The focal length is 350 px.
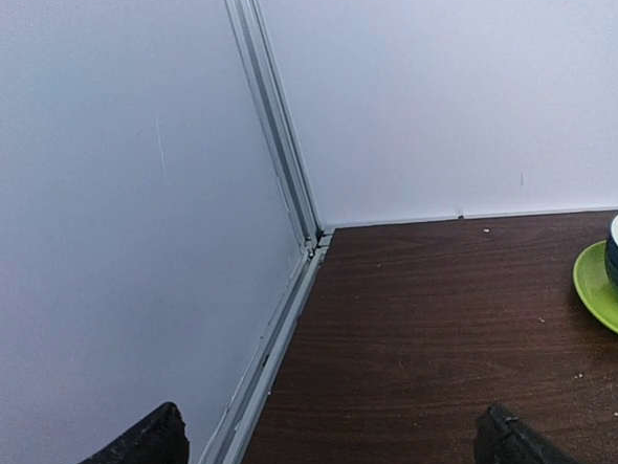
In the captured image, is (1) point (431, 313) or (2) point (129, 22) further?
(1) point (431, 313)

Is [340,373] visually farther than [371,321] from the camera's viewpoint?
No

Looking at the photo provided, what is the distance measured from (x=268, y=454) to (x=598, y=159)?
517 millimetres

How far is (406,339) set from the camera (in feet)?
0.955

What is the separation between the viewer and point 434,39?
14.44 inches

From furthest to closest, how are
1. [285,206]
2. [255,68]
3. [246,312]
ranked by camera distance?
[285,206] → [255,68] → [246,312]

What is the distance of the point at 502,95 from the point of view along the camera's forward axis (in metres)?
0.374

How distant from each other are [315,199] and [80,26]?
1.282 ft

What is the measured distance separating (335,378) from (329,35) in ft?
1.283

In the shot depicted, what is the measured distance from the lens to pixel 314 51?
16.36 inches

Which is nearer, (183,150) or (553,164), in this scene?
(183,150)

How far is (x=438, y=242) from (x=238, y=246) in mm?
234

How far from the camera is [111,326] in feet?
0.674

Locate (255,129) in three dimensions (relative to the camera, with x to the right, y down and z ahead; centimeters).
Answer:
(-6.8, -12.9, 42.9)

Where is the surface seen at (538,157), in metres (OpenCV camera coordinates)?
(0.303, -0.102, 0.392)

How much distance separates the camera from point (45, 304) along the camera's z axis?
161 mm

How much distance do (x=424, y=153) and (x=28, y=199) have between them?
42.9 cm

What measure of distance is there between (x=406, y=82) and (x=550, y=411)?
0.385 meters

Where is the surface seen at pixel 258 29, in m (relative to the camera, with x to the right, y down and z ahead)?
(-0.068, -0.261, 0.402)

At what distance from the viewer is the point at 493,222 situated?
41.0 cm

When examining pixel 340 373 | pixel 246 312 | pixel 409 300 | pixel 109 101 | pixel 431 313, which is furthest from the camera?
pixel 246 312

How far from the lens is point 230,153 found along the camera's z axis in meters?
0.372

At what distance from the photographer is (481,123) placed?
0.399 meters
